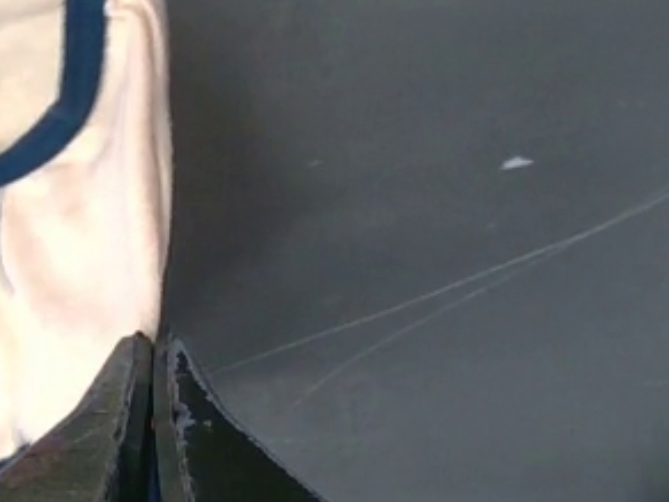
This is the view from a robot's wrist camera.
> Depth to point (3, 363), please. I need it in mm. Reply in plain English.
From where the picture was taken, point (3, 363) is about 241 millimeters away.
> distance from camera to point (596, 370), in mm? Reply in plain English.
The distance from the camera to point (596, 370) comes out to 253 millimeters.
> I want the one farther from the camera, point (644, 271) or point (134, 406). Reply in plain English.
Of the pair point (644, 271) and point (134, 406), the one farther out is point (644, 271).
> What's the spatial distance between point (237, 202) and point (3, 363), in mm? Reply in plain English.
A string stretched from point (237, 202) to point (3, 363) would measure 79 millimeters.
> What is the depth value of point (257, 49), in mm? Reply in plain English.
The z-distance from the camera to point (257, 49) is 234 millimeters.
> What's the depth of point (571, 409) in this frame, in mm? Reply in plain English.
In this image, the depth of point (571, 409) is roughly 255 millimeters.
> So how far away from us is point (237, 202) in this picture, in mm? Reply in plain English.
Along the camera's viewing axis, point (237, 202) is 243 millimeters out.
